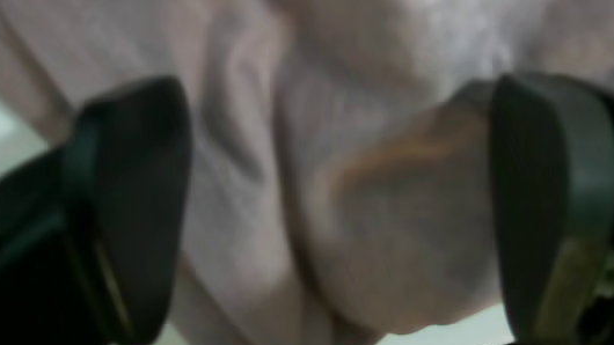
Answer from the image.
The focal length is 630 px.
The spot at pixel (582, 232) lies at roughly 7 centimetres from the camera.
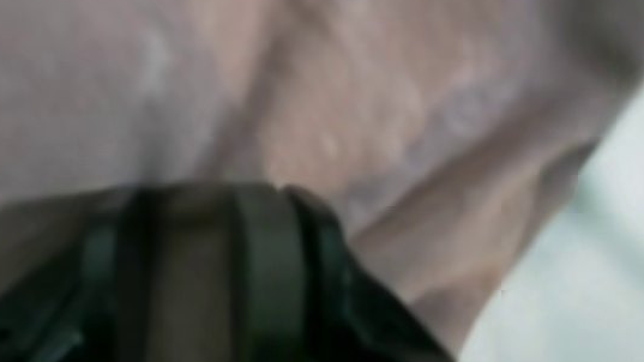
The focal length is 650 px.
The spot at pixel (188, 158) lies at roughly 12 centimetres from the camera.
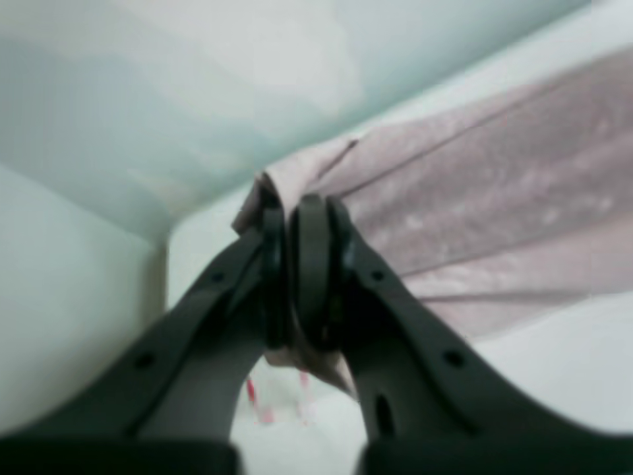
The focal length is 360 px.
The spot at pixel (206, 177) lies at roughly 57 centimetres from the camera.
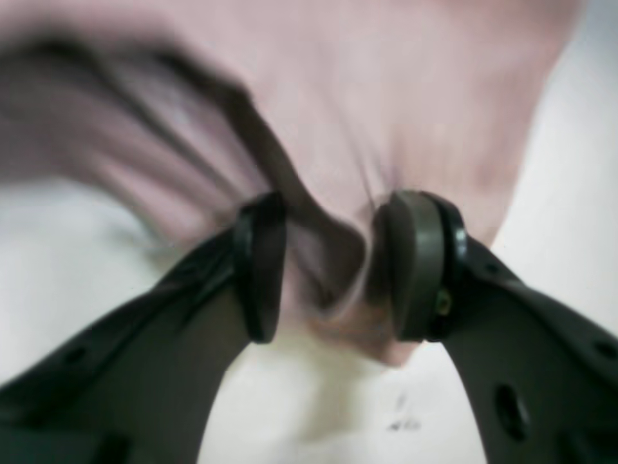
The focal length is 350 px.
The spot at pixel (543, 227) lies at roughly 15 centimetres from the camera.
